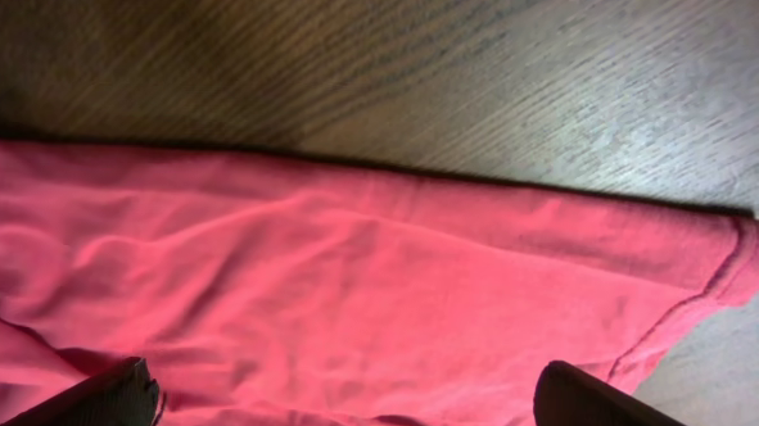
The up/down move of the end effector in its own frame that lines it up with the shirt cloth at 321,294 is 3.6 centimetres down.
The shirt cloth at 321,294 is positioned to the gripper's left.
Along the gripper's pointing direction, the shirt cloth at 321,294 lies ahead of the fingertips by 9.0 centimetres.
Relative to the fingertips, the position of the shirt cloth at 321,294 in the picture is higher.
